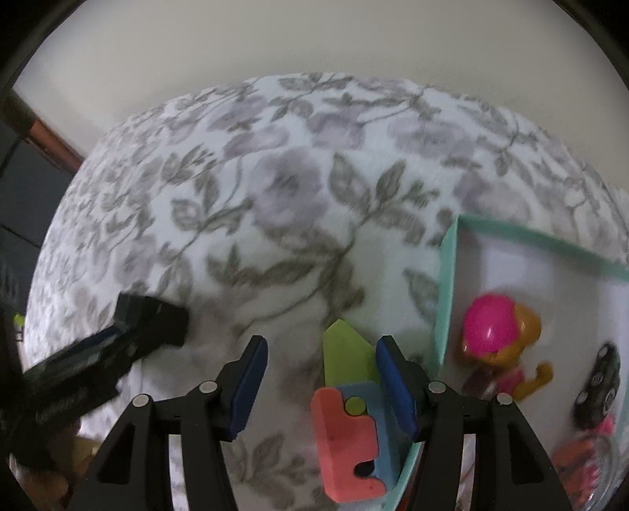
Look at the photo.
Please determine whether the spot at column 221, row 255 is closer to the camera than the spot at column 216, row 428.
no
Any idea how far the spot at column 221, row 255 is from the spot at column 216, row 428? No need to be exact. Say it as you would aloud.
one hundred thirty-one millimetres
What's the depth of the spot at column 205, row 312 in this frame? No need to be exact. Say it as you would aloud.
one hundred fifty-seven millimetres
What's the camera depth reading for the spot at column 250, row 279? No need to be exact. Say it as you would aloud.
one hundred fifty-eight millimetres
